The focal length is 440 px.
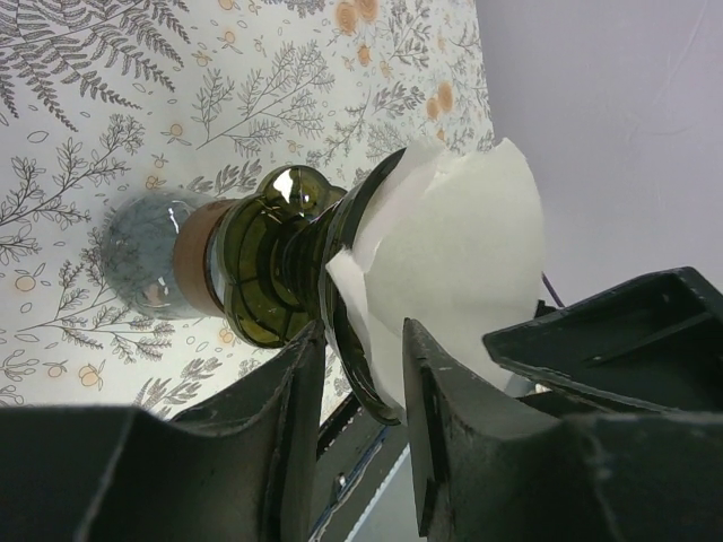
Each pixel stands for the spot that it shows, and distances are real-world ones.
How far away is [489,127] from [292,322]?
60.1 centimetres

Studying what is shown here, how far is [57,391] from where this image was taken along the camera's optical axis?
0.855 feet

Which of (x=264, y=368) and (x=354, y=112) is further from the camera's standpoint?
(x=354, y=112)

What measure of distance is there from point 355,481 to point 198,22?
0.458m

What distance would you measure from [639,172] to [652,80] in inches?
5.38

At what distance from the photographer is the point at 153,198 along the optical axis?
0.297 meters

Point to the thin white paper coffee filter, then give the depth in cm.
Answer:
(452, 248), 16.4 cm

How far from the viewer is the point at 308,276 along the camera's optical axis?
0.621ft

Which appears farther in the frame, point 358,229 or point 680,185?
point 680,185

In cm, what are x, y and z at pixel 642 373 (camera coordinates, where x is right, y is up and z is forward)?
(9.8, -3.6, 15.7)

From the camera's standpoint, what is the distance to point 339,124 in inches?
17.13

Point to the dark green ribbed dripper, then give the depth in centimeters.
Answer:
[267, 271], 20.7 centimeters

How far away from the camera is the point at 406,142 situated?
52.7 cm

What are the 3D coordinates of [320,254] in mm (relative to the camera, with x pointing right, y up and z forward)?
(-19, 7, 179)

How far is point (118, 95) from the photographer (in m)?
0.275

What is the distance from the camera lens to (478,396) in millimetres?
83

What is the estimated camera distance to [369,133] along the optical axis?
18.63 inches

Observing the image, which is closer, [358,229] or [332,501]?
[358,229]

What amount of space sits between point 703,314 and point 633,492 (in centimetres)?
16.5
